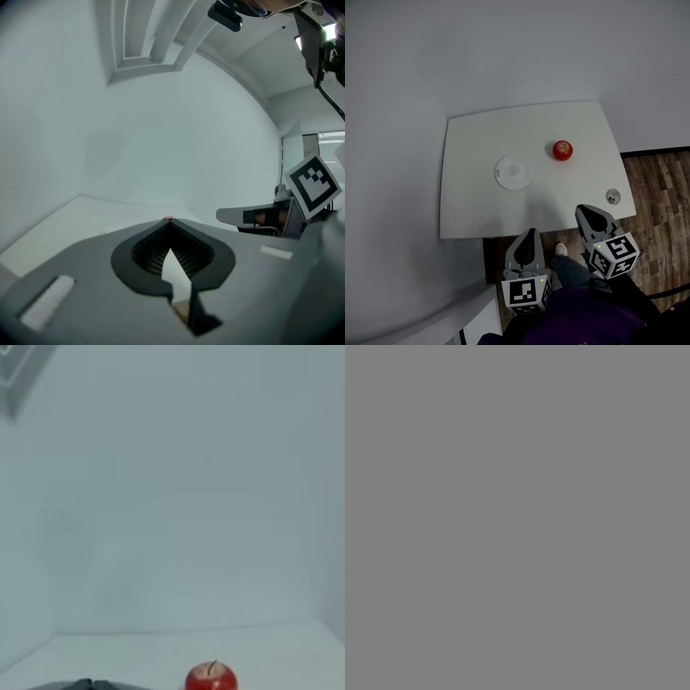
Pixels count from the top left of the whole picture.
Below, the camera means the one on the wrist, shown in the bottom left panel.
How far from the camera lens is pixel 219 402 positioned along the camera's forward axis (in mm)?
648

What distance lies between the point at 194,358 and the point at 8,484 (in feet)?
2.237

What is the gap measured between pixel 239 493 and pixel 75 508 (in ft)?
1.538

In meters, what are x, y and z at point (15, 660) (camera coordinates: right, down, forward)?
(-0.434, 0.411, 0.521)

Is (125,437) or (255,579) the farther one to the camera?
(125,437)

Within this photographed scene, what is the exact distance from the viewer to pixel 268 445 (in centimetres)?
62.6

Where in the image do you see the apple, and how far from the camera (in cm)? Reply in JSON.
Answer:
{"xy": [213, 687], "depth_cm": 30.2}

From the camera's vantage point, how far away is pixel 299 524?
0.610m

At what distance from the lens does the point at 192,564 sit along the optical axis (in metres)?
0.650

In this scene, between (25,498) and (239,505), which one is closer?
(239,505)

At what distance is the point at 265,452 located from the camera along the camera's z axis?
628 mm

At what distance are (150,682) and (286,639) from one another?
335 millimetres

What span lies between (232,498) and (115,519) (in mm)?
321

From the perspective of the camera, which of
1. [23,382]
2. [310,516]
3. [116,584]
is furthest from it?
[23,382]

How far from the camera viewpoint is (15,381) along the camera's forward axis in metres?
0.775

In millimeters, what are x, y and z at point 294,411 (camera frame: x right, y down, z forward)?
(315, -267, 617)

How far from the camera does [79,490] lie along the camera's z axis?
0.711 meters

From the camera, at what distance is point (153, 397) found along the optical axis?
0.678 meters
